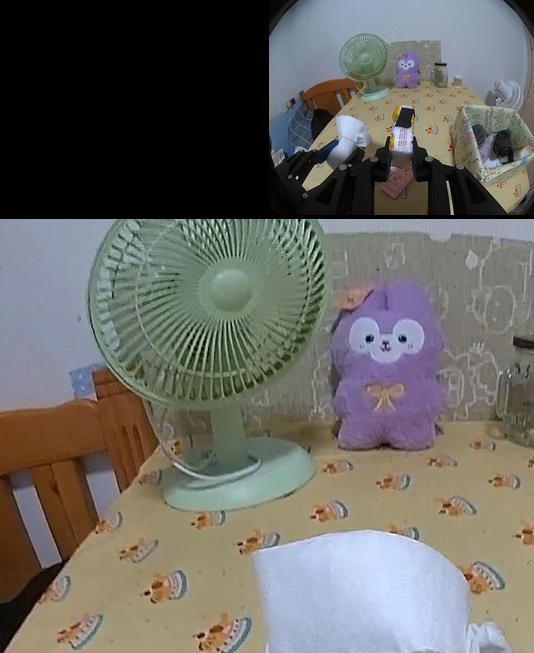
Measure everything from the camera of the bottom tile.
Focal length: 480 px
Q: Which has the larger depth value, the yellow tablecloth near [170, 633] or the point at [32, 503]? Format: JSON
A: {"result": "point at [32, 503]"}
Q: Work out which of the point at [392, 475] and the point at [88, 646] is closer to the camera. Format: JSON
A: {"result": "point at [88, 646]"}
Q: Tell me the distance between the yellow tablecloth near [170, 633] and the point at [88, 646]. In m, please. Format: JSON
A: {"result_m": 0.065}
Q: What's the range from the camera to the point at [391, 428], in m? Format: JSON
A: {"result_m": 0.571}
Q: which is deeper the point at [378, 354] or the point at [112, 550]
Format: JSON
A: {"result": "point at [378, 354]"}
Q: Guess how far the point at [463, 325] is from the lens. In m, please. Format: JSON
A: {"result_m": 0.637}
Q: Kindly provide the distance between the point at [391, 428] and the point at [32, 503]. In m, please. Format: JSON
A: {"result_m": 0.617}
